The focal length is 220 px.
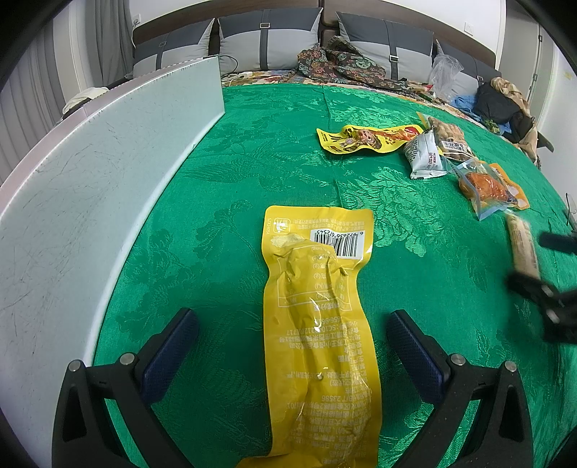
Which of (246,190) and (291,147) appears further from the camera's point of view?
(291,147)

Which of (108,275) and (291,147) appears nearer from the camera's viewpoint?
(108,275)

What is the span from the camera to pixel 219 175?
0.188 m

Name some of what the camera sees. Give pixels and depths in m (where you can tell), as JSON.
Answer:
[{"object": "pale board", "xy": [90, 187]}, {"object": "long yellow snack packet", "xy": [319, 331], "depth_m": 0.095}]

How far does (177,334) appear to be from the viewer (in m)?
0.086

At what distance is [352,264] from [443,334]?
0.241 feet

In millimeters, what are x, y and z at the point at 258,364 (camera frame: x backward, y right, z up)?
(-99, -16, -58)

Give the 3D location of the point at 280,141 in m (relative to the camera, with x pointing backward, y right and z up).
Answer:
(-0.224, -0.011, 0.115)

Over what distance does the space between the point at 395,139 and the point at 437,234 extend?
0.138 m

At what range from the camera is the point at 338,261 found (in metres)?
0.121

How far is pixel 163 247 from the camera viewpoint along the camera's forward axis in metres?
0.140

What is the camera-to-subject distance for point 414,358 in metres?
0.075

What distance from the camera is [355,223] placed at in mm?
132

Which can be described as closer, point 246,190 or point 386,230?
point 386,230

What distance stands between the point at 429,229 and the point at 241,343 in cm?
15.5

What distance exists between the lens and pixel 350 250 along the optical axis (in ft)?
0.407

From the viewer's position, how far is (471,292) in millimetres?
117

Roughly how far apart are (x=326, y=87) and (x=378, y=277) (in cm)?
45.0
